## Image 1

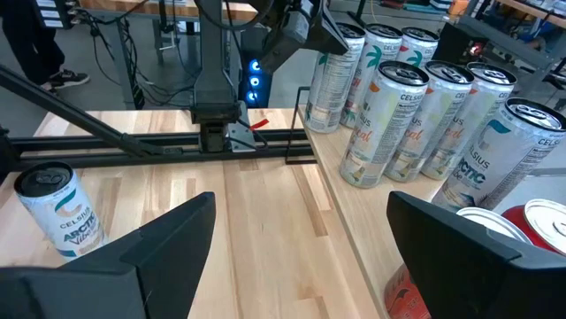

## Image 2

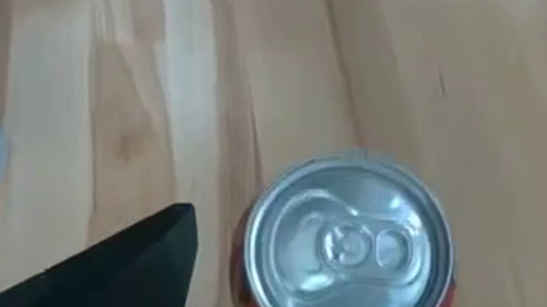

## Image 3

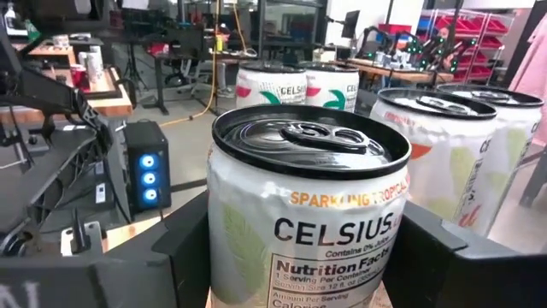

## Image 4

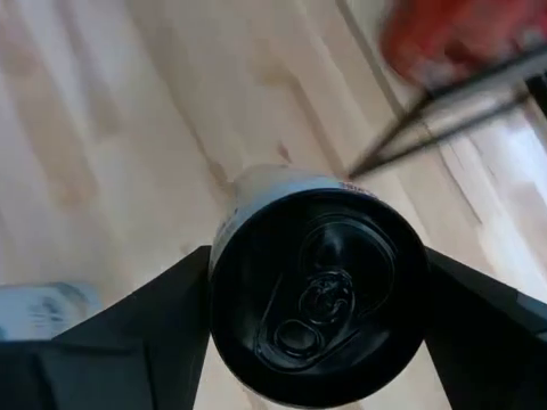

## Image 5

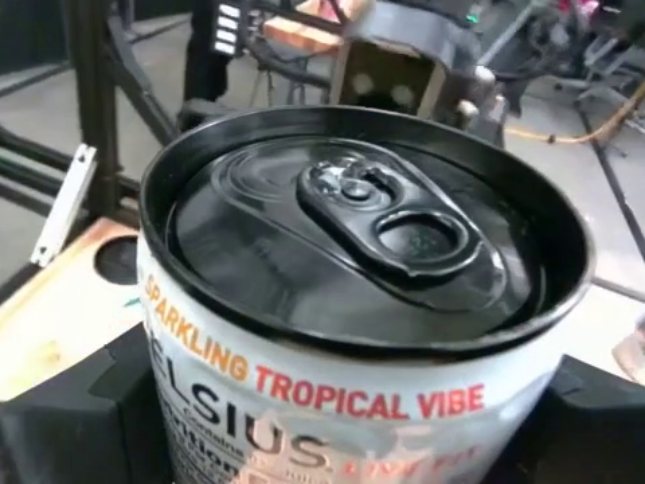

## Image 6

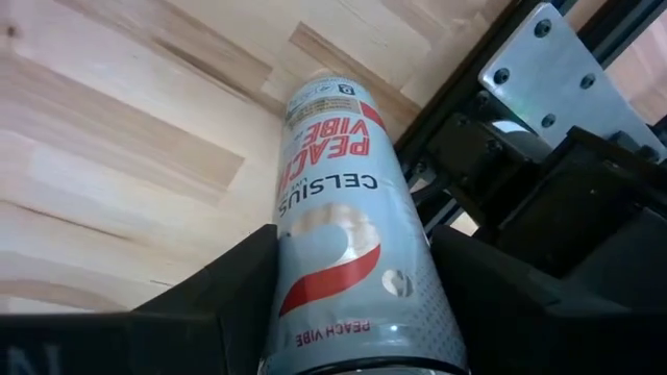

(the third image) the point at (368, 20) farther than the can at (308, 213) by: 386.7 cm
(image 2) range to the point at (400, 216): 14.2 cm
